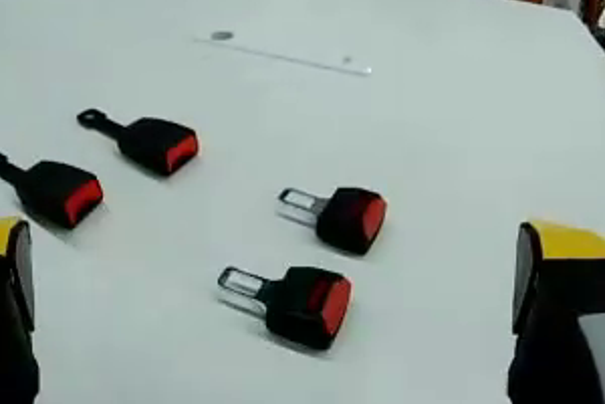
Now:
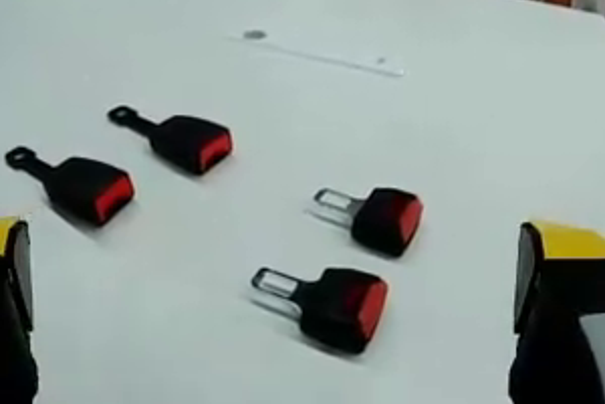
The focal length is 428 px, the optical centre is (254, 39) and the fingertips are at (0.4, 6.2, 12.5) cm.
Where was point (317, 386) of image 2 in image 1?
[290, 385]
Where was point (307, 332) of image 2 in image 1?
[273, 330]
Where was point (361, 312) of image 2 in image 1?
[325, 309]
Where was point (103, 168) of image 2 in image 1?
[73, 171]
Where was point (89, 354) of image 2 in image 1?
[70, 356]
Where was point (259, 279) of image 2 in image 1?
[224, 279]
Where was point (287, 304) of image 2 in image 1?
[253, 302]
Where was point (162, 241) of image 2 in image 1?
[132, 243]
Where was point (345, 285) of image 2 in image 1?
[310, 284]
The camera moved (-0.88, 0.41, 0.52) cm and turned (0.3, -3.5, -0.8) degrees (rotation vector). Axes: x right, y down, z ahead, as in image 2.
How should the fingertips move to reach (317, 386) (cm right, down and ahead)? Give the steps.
In image 1: (290, 385)
Lens distortion: too large to triangulate
Depth by eye: about 18.8 cm
Right of the camera: about 3.7 cm
Down from the camera: about 20.5 cm
From the fingertips = (right, down, depth) - fingertips = (3.7, 20.5, 18.8) - (0.4, 6.2, 12.5) = (3.3, 14.3, 6.3) cm
Between the fingers? no
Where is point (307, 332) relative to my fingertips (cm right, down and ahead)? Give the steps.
In image 1: (273, 330)
Lens distortion: too large to triangulate
Depth by eye: about 22.4 cm
Right of the camera: about 3.3 cm
Down from the camera: about 18.6 cm
From the fingertips = (right, down, depth) - fingertips = (3.3, 18.6, 22.4) - (0.4, 6.2, 12.5) = (2.9, 12.4, 9.9) cm
Between the fingers? no
